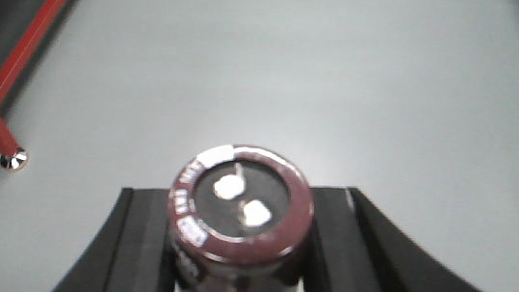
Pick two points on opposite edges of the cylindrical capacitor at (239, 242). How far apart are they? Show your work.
Physical span ≈ 2.9 cm
Endpoints: (171, 242), (303, 242)
Span in pixels = 303 − 171 = 132 px
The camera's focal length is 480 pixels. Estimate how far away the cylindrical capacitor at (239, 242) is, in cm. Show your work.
Distance = focal length × physical span ÷ span in pixels = 480 × 2.9 ÷ 132 = 10.5 cm
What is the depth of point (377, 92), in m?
1.591
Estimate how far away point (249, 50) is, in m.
1.718
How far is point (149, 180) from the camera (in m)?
1.338
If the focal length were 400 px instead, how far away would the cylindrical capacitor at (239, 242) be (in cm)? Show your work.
Distance = focal length × physical span ÷ span in pixels = 400 × 2.9 ÷ 132 = 8.8 cm
